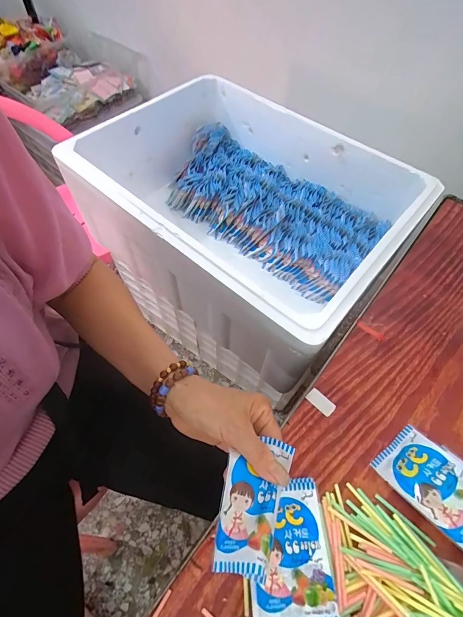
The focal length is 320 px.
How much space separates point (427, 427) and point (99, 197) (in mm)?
572

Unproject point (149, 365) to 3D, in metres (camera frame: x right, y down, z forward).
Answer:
(-0.081, 0.056, 0.318)

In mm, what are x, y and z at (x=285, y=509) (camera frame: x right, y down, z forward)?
(52, 195, 311)

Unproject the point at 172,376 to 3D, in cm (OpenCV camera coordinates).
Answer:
(-5.6, 6.5, 30.3)

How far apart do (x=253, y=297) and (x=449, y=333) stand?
257mm

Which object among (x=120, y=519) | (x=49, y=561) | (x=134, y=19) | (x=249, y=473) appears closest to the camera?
(x=249, y=473)

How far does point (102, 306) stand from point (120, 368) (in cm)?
7.1

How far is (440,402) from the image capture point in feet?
1.21

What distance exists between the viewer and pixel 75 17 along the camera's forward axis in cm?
124.6

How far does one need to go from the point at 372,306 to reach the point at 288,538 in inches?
11.65

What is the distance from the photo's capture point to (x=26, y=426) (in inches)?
13.41

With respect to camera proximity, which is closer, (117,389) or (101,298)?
(101,298)

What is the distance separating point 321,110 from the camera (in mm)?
640

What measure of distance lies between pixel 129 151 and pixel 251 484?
26.63 inches

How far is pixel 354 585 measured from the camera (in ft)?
0.93

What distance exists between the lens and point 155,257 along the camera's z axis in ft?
1.81

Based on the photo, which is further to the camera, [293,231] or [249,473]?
[293,231]

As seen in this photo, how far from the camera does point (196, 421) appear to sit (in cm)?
28.9

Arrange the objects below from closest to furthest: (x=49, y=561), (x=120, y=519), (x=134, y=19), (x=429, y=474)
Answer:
(x=429, y=474), (x=49, y=561), (x=120, y=519), (x=134, y=19)

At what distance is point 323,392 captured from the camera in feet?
1.24

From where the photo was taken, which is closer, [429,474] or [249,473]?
[249,473]

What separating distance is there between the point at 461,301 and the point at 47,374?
20.32 inches

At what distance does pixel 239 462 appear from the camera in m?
0.28
